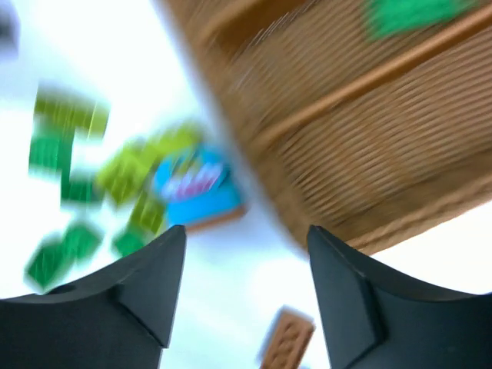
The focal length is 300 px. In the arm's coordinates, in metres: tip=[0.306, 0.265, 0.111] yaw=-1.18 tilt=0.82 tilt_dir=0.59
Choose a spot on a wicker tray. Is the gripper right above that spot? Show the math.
Wicker tray: pixel (363, 134)
Spot straight below the gripper: (276, 205)
Offset right in the picture ≈ 0.072 m
Offset up in the picture ≈ 0.060 m
Picture right, in the arm's axes = (cos(yaw), sin(yaw)) = (cos(-1.18), sin(-1.18)) = (0.381, -0.925)
Picture up, in the arm's axes = (-sin(yaw), cos(yaw)) = (0.925, 0.381)
Move = offset right × picture right + offset up × picture up = 0.072 × (0.381, -0.925) + 0.060 × (0.925, 0.381) = (0.083, -0.044) m
Goal = tip + move = (0.306, 0.265) + (0.083, -0.044) = (0.389, 0.221) m
Length of the move = √(0.083² + (-0.044)²) = 0.094 m
Lined up (within 0.02 m)? 0.094 ≥ 0.02, so no
